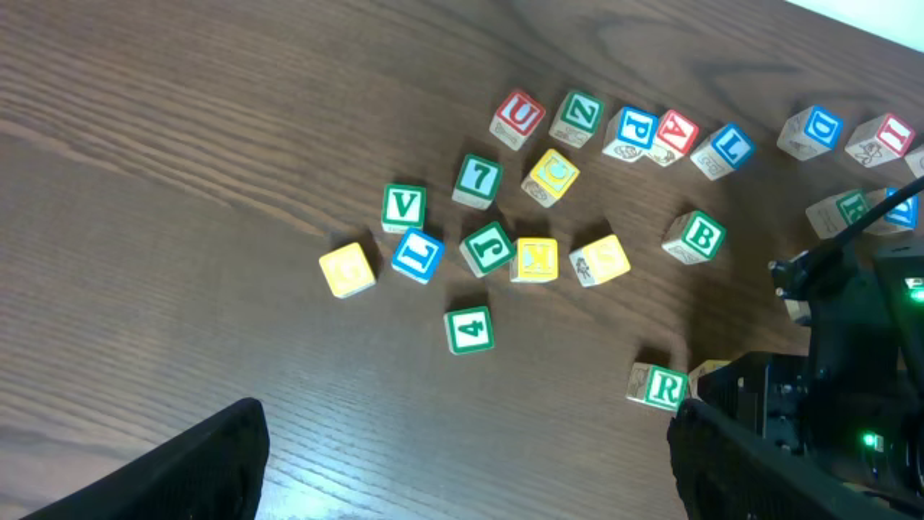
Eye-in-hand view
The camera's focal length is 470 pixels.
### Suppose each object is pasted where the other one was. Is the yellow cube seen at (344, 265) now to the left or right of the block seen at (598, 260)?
right

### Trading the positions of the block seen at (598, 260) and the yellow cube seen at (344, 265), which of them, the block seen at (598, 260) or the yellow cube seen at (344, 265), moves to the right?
the yellow cube

